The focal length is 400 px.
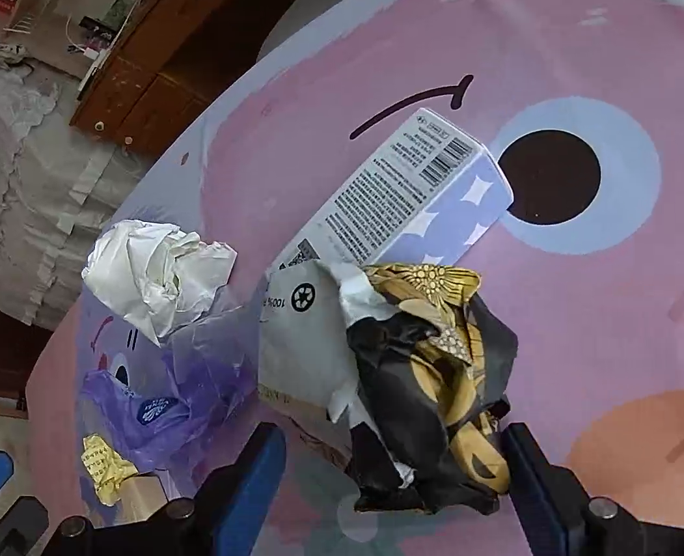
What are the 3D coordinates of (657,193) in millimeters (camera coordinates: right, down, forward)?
(101, -31, 98)

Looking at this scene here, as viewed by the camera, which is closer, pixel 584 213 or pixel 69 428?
pixel 584 213

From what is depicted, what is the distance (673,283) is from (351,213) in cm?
10.9

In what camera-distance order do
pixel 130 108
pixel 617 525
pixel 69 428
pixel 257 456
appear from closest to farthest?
pixel 617 525 < pixel 257 456 < pixel 69 428 < pixel 130 108

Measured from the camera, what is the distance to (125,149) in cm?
135.7

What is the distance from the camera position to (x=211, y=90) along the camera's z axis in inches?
45.00

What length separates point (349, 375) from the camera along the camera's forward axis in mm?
97

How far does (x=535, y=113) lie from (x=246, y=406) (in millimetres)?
189

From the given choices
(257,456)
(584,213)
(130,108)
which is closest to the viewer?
(257,456)

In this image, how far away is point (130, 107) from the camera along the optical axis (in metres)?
1.08

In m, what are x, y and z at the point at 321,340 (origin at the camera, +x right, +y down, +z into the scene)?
(-0.006, 0.017, 0.106)

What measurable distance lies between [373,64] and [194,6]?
986 mm

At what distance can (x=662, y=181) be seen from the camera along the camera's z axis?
0.319ft

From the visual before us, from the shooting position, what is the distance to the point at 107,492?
221 mm

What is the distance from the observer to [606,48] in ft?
0.39

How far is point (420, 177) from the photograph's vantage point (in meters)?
0.12

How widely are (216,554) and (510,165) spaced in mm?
150

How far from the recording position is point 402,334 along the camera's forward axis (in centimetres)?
9.0

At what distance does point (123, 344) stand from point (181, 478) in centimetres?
15.4

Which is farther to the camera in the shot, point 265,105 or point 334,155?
point 265,105

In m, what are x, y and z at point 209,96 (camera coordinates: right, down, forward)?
(-0.445, -0.601, 1.165)

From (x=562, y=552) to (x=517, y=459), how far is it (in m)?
0.03

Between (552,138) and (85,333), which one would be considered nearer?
(552,138)
